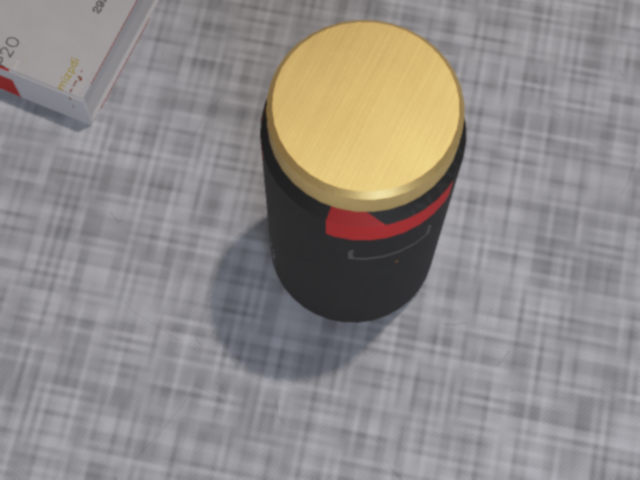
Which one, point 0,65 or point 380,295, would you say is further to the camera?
point 0,65

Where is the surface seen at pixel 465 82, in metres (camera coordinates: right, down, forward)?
(0.067, -0.073, 0.563)

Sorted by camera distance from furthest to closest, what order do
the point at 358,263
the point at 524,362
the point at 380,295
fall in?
the point at 524,362
the point at 380,295
the point at 358,263

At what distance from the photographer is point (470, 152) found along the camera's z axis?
55.2 centimetres

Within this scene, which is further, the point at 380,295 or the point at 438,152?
the point at 380,295

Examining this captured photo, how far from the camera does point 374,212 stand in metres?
0.404

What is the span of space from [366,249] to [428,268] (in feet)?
0.283

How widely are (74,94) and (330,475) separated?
19.8 cm

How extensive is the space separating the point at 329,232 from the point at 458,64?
18.0 cm

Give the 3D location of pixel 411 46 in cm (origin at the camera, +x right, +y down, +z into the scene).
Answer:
(3.1, -6.5, 40.6)

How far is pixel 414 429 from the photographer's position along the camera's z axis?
509 mm

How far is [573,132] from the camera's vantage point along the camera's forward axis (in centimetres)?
55.5

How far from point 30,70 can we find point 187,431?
17.3cm

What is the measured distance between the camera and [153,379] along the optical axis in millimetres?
515

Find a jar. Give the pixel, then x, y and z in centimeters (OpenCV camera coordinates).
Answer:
[359,166], at (1.3, -2.4, 39.2)

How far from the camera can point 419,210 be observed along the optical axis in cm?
40.8

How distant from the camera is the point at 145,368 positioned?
1.696 feet

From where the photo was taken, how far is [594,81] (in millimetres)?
564
